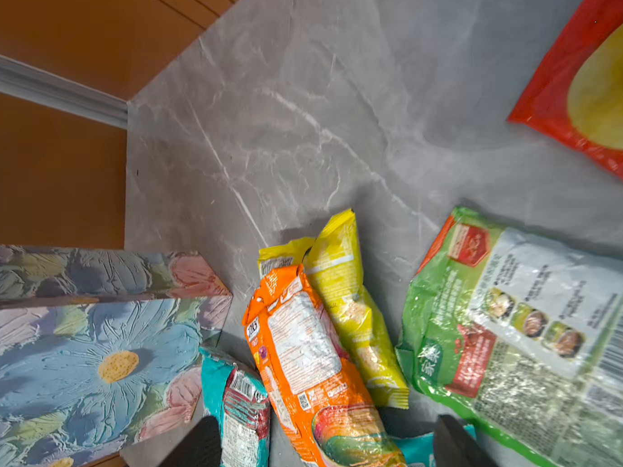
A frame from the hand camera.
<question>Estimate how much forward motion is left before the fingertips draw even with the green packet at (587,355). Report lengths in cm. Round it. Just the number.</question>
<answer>6</answer>
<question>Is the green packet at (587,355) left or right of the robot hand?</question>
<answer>right</answer>
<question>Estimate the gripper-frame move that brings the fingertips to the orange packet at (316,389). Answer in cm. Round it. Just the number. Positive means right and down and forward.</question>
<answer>(-1, 9, 10)</answer>
